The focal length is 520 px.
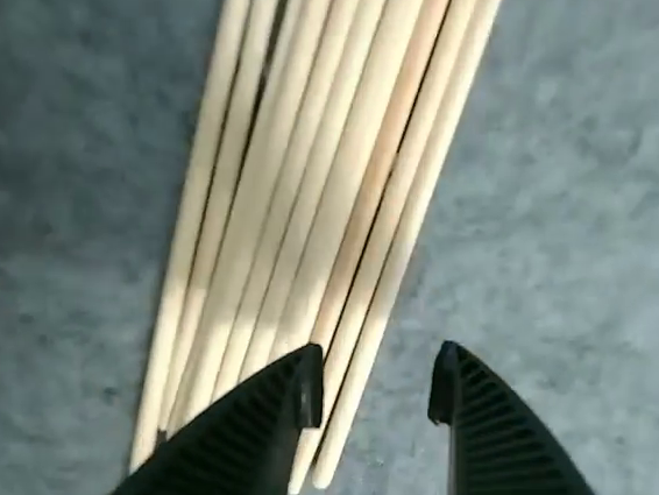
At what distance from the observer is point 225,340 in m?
0.142

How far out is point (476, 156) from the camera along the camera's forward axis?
0.437 feet

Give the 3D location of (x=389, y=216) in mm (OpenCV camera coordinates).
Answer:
(16, -8, 136)

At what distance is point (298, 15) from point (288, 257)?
0.195ft

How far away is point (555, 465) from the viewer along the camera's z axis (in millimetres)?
85

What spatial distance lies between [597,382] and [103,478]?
0.470ft

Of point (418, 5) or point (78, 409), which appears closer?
point (418, 5)

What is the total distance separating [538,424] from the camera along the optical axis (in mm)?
94

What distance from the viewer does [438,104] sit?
0.131 metres

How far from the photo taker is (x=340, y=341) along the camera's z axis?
5.57 inches

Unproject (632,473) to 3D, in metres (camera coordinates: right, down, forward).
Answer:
(0.087, 0.065, 0.146)

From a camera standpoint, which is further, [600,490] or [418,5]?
[600,490]

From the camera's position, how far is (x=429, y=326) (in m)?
0.141

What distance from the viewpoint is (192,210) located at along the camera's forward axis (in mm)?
137

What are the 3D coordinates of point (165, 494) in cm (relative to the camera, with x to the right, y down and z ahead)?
(-2.5, 3.7, 8.0)

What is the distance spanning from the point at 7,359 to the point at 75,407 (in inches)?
0.88

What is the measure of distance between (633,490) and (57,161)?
183 millimetres

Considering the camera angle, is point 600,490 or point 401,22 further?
point 600,490

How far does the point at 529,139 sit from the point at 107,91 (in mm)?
106

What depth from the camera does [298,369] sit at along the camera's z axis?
0.115 meters

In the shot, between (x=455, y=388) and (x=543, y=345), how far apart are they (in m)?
0.048
